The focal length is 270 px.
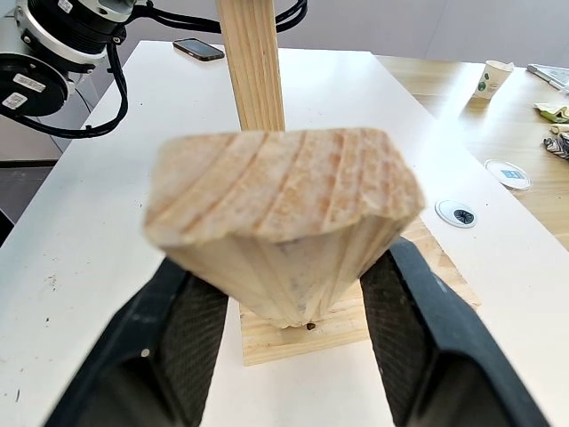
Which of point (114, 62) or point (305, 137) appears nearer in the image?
point (305, 137)

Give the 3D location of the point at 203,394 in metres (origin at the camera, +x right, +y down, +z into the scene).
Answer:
(-0.023, 0.046, 0.072)

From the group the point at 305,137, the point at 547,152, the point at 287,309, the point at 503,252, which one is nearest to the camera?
the point at 305,137

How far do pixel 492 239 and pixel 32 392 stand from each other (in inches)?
20.31

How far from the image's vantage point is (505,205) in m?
0.42

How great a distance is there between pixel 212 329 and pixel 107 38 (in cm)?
28.5

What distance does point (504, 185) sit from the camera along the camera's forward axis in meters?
0.47

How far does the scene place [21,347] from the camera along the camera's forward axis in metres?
0.23

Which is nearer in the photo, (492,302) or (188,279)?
(188,279)

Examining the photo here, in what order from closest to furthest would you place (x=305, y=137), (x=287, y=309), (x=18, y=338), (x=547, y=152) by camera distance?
(x=305, y=137)
(x=287, y=309)
(x=18, y=338)
(x=547, y=152)

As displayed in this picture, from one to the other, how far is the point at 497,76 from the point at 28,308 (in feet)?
3.34

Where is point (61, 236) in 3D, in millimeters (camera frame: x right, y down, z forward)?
(-264, 15, 312)

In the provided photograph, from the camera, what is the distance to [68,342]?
9.32 inches

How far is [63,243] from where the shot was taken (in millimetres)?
305

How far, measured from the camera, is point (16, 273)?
276 mm

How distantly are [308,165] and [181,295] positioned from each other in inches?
1.63

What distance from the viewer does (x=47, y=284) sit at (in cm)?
27.1

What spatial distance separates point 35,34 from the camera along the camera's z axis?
21.1 centimetres

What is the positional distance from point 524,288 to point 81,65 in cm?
52.2

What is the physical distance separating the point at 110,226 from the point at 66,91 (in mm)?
148

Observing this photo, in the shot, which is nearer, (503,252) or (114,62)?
(114,62)

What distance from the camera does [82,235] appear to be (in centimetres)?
31.5

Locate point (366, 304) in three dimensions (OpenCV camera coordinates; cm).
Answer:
(2.4, 2.6, 8.6)
